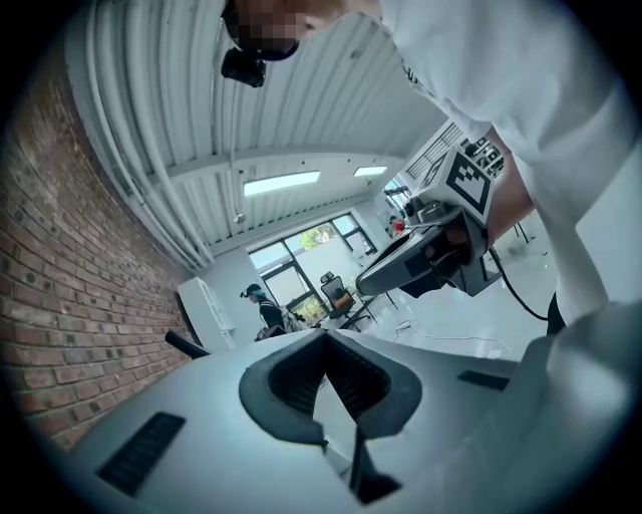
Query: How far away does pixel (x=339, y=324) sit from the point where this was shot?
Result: Roughly 2.96m
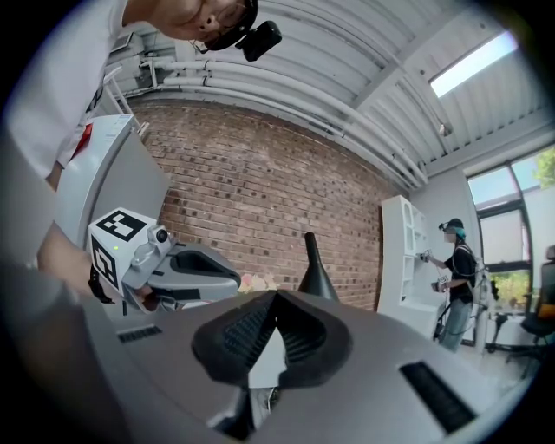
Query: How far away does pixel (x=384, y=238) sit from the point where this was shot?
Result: Roughly 1.27m
